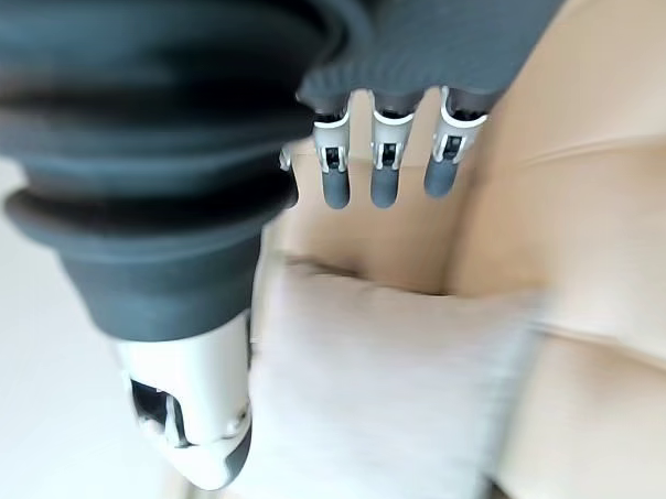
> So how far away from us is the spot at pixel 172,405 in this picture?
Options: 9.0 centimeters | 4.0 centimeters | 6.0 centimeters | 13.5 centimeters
9.0 centimeters
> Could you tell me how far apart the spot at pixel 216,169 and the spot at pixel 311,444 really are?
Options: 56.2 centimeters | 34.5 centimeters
56.2 centimeters
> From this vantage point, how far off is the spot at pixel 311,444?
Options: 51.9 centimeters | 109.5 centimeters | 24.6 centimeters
51.9 centimeters
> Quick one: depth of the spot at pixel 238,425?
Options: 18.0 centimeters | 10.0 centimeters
10.0 centimeters
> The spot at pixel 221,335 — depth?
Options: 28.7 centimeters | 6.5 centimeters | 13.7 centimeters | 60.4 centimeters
6.5 centimeters
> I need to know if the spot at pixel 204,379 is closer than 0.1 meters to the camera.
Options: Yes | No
Yes
